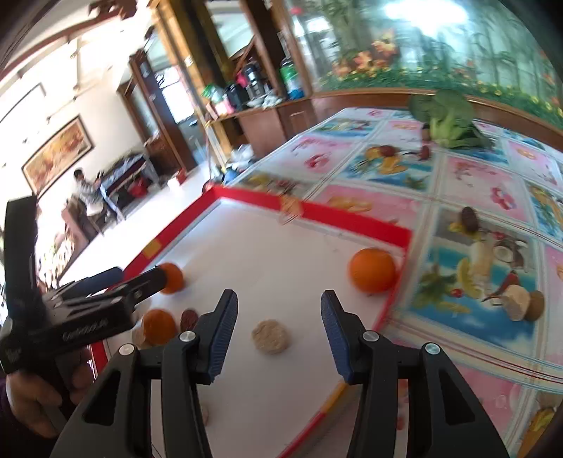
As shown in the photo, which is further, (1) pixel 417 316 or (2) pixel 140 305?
(2) pixel 140 305

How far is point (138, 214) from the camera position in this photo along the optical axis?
2751mm

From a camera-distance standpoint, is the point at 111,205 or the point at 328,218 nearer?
the point at 328,218

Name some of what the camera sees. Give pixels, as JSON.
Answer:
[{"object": "counter", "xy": [475, 197]}]

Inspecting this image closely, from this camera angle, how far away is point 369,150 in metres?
0.315

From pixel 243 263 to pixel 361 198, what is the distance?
147 mm

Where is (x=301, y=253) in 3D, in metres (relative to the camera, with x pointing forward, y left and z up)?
(0.194, -0.020, -0.013)

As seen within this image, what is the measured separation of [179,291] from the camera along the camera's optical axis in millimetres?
203

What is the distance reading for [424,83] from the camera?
0.726 meters

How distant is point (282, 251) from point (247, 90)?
5.600 feet

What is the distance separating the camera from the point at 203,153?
3540 mm

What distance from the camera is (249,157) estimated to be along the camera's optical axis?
69.01 inches

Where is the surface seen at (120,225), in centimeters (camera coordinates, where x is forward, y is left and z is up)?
(275.6, 249.9, 20.0)

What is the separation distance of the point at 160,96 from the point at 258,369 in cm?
388.8

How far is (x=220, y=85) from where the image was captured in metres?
1.637

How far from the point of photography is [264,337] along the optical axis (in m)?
0.130

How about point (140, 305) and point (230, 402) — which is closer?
point (230, 402)

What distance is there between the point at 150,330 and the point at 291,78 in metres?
1.484
